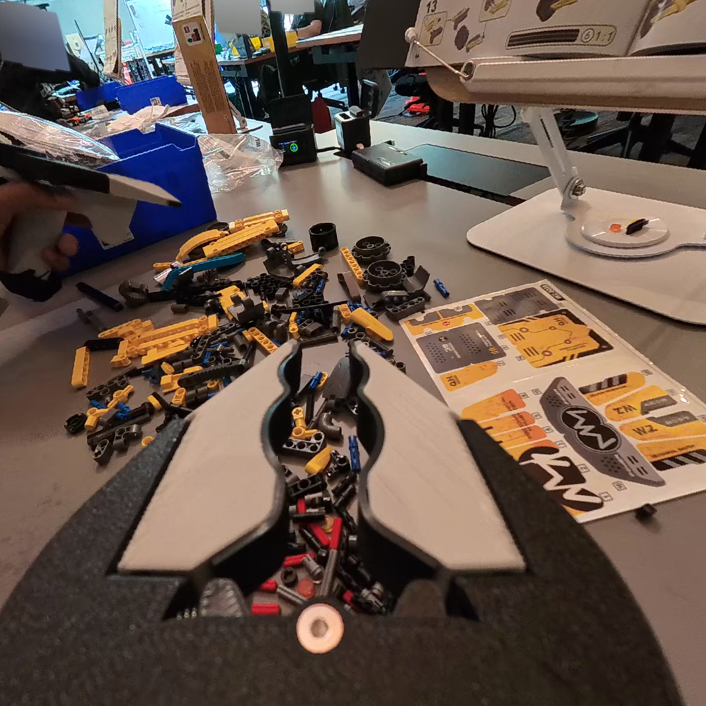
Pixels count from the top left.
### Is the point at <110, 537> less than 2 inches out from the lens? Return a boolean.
False

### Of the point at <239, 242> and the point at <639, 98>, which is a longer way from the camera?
Looks like the point at <239, 242>.

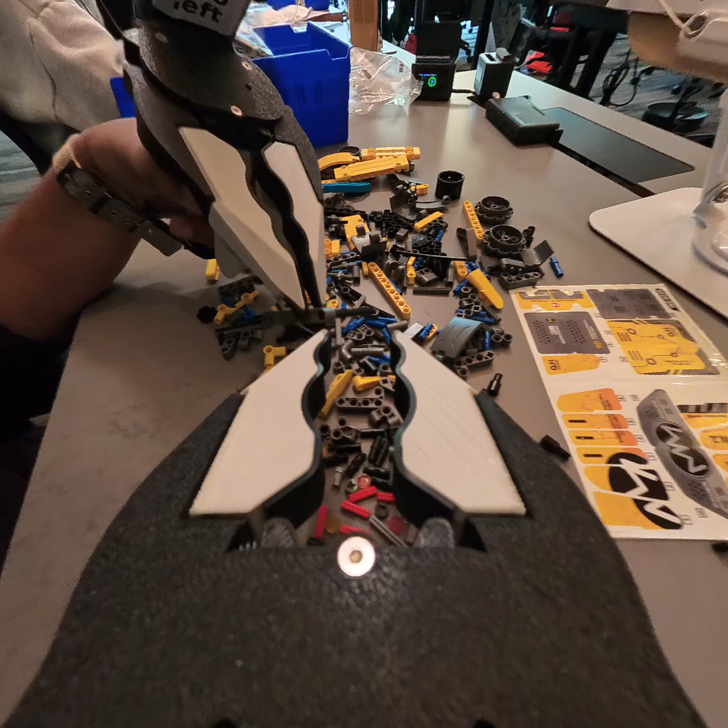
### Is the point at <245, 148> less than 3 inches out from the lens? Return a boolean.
False

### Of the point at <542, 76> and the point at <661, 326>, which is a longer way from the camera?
Looks like the point at <542, 76>.

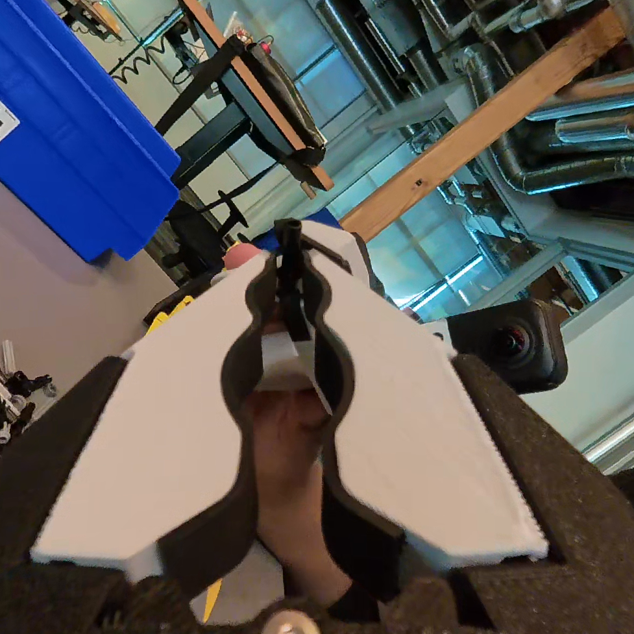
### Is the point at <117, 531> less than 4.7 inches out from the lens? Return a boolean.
True

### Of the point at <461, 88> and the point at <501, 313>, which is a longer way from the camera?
Looks like the point at <461, 88>.

